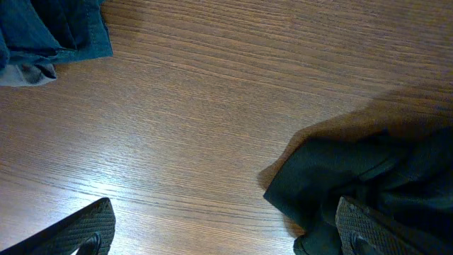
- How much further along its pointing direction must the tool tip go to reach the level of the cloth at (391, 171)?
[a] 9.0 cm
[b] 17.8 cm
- [a]
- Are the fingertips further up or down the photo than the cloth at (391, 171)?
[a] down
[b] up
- [a]
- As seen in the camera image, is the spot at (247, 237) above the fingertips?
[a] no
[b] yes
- [a]
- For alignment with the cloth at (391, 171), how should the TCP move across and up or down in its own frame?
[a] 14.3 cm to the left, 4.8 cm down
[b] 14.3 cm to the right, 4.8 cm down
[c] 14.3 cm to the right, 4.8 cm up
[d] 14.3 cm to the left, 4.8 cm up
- [b]
